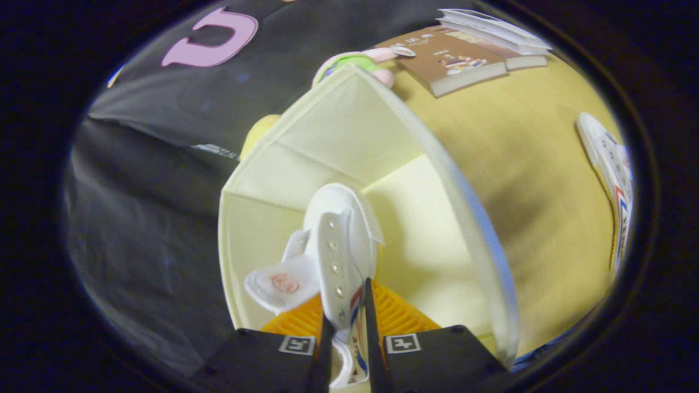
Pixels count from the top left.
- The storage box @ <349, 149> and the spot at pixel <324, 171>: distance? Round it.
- Approximately 4 cm
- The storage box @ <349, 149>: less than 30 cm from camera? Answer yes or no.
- Yes
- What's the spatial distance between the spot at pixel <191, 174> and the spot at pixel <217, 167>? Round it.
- Approximately 16 cm
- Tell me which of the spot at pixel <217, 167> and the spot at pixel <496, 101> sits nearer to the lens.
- The spot at pixel <496, 101>
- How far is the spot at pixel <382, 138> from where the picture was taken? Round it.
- Approximately 18 cm
